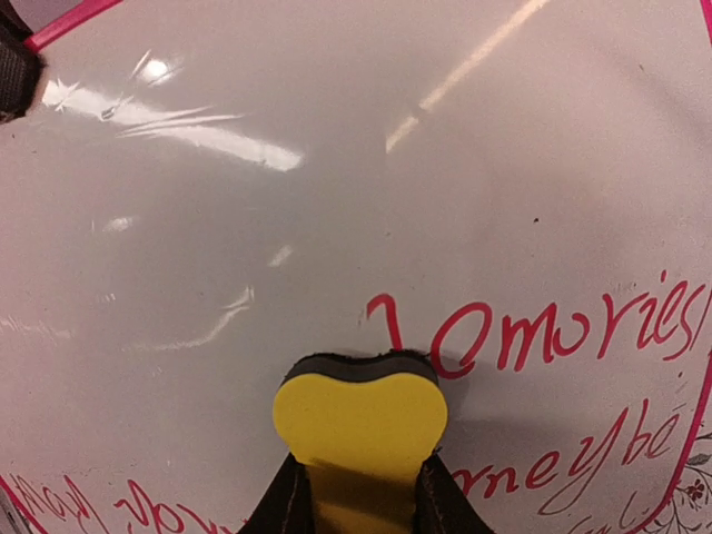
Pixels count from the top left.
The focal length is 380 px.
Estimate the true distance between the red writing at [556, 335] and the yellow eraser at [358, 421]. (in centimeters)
6.3
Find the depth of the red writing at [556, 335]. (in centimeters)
9.8
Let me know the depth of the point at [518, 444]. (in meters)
0.110
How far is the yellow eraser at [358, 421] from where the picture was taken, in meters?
0.077
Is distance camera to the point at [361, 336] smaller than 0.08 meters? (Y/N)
N.
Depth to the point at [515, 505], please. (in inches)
4.7
